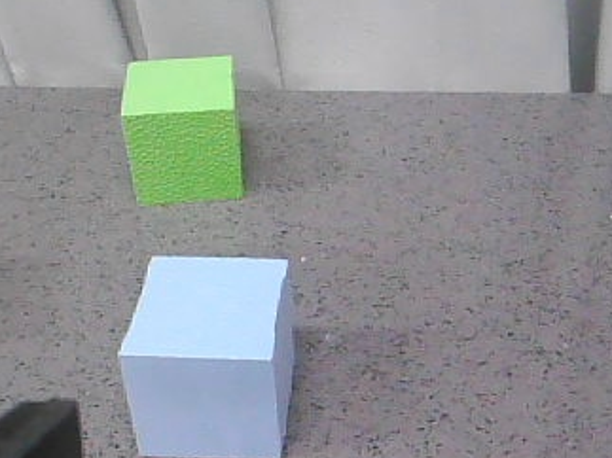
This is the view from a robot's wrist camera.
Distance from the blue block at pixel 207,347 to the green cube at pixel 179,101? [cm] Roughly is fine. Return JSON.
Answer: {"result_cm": 19}
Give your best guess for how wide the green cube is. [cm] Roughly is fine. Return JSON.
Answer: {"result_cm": 6}
